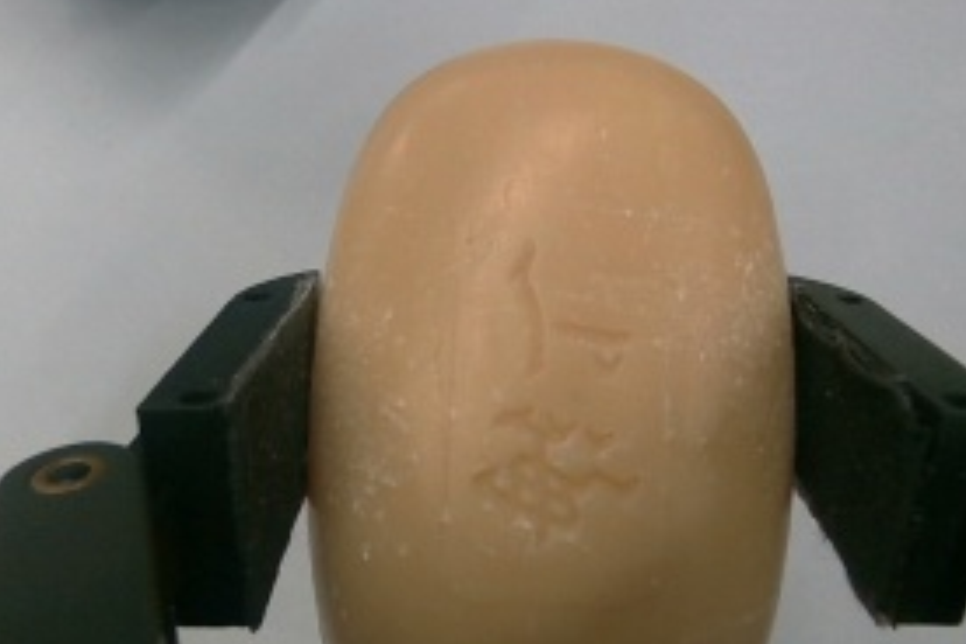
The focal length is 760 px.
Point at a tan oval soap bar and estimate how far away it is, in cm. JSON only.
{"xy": [551, 379], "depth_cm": 8.0}
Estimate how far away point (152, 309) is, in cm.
20.1
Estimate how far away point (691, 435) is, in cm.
8.1
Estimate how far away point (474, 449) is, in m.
0.079
